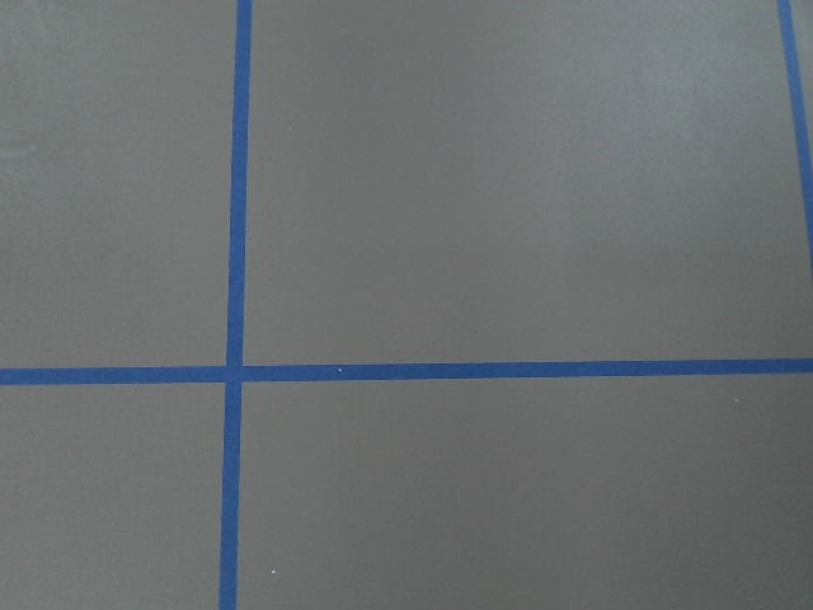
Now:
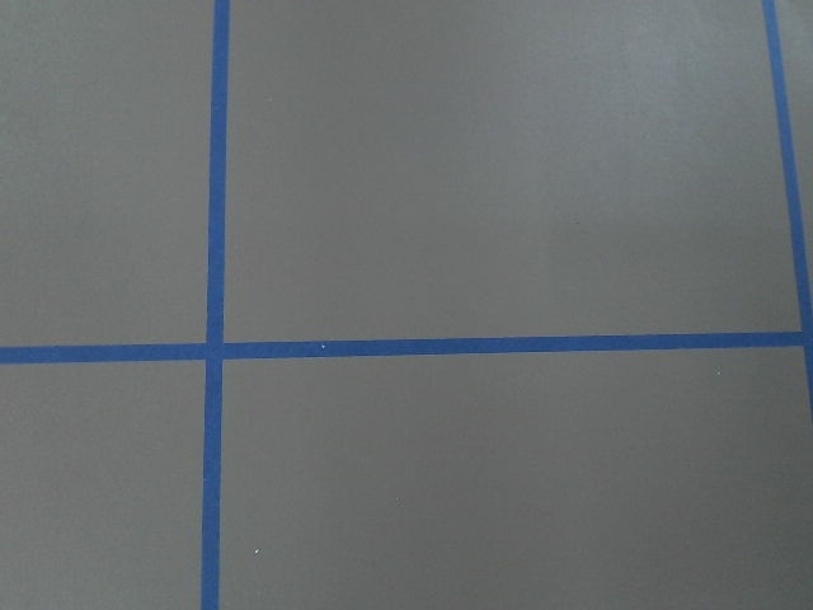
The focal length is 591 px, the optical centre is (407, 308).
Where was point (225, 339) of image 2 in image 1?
[244, 362]
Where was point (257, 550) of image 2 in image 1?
[273, 572]
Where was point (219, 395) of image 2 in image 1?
[238, 418]
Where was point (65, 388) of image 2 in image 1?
[89, 409]
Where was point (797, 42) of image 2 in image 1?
out of view
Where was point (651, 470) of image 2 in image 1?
[667, 497]
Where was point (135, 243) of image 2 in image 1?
[158, 268]
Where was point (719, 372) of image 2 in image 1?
[737, 399]
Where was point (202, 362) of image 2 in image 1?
[222, 385]
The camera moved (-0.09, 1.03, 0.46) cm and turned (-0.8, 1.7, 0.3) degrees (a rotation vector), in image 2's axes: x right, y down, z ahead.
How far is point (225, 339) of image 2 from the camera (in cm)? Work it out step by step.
In image 1: (244, 362)
Lens distortion: small
Corrected for the turn = (244, 362) rotated by (0.8, -1.7, -0.3) degrees = (225, 355)
Parallax in y = 355 - 339 = 16 px
Pixels from centre = 355 - 308 = 47 px
Depth = (focal length * move down - pixels from centre * move ahead) / parallax = (591 * 1.03 - 47 * 0.46) / 16 = (608.73 - 21.62) / 16 = 587.11 / 16 = 36.7 cm
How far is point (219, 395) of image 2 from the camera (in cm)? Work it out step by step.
In image 1: (238, 418)
Lens distortion: small
Corrected for the turn = (238, 418) rotated by (0.8, -1.7, -0.3) degrees = (220, 411)
Parallax in y = 411 - 395 = 16 px
Pixels from centre = 411 - 308 = 103 px
Depth = (focal length * move down - pixels from centre * move ahead) / parallax = (591 * 1.03 - 103 * 0.46) / 16 = (608.73 - 47.38) / 16 = 561.35 / 16 = 35.1 cm
